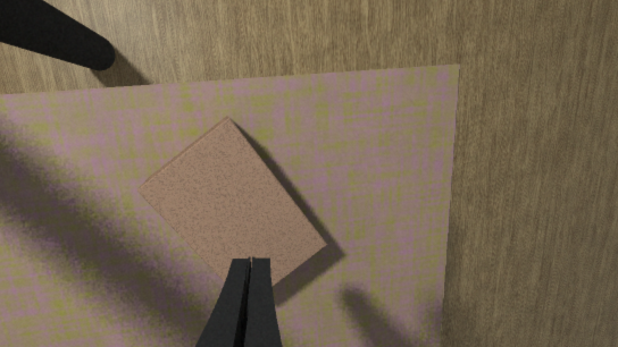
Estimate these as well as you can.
Q1. Tell me the sideways offset of the box located at (231, 204) relative to the end effector. Roughly is fine.
A1. left by 2 cm

Q2. To point the jaws dead-on at the surface at (170, 201), how much should they move horizontally and vertically in the end effector's frame? Roughly is fine.
A2. left by 6 cm, up by 0 cm

Q3. How far must I push the gripper forward so the fingertips line up with the box located at (231, 204)? Roughly is fine.
A3. roughly 9 cm

Q4. Is the surface at (400, 267) to the gripper's left or to its right?
A4. right

